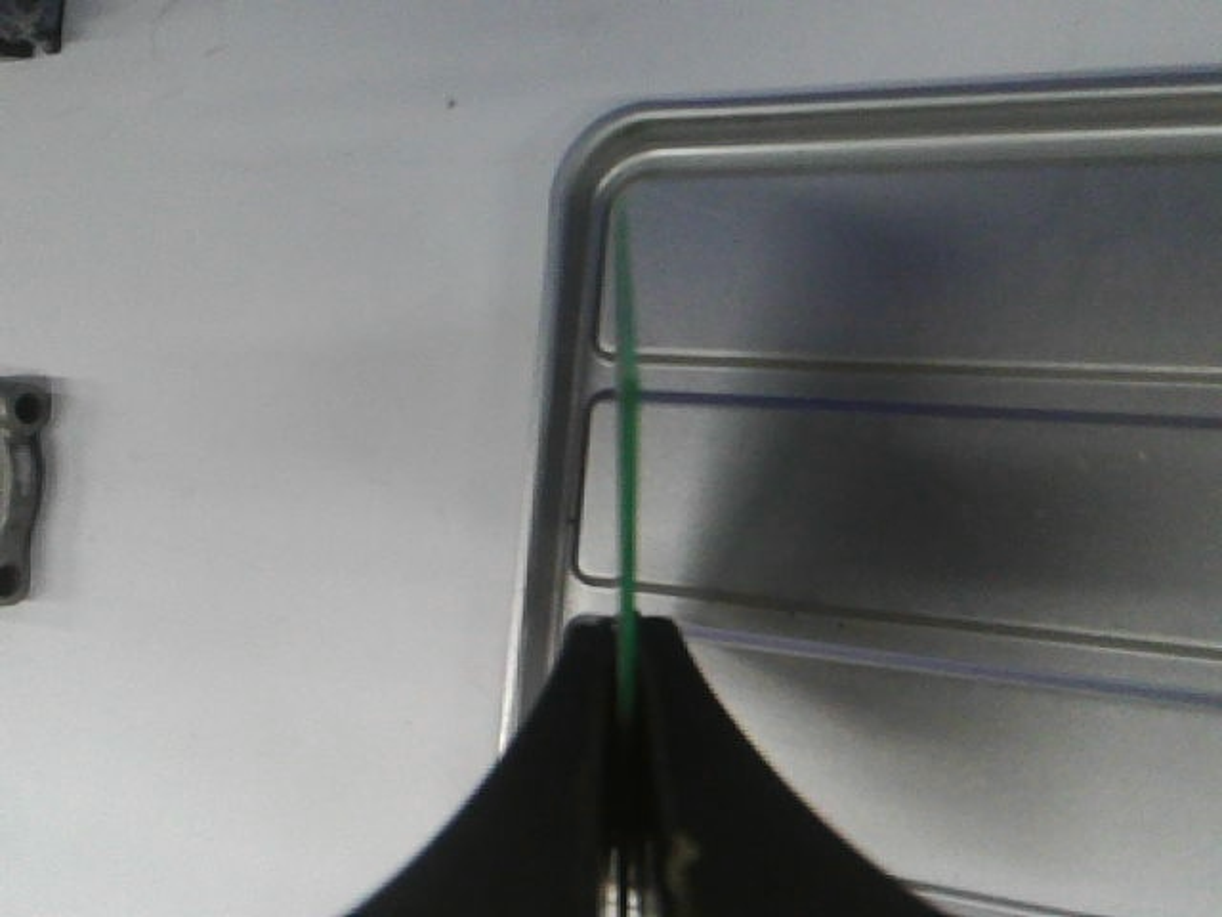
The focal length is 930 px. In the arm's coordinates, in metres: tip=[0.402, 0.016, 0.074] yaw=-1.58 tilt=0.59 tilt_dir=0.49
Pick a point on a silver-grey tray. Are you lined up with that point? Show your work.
Silver-grey tray: pixel (552, 383)
Where the gripper would land: (723, 651)
Gap right in the picture ≈ -0.031 m
Gap up in the picture ≈ 0.054 m
Picture right, in the arm's axes = (cos(yaw), sin(yaw)) = (cos(-1.58), sin(-1.58)) = (-0.009, -1.000)
Picture up, in the arm's axes = (-sin(yaw), cos(yaw)) = (1.000, -0.009)
Move = gap right × picture right + gap up × picture up = -0.031 × (-0.009, -1.000) + 0.054 × (1.000, -0.009) = (0.054, 0.031) m
Target = tip + move = (0.402, 0.016) + (0.054, 0.031) = (0.456, 0.047) m
Length of the move = √(0.054² + 0.031²) = 0.062 m
Lined up (within 0.02 m)? 0.062 ≥ 0.02, so no
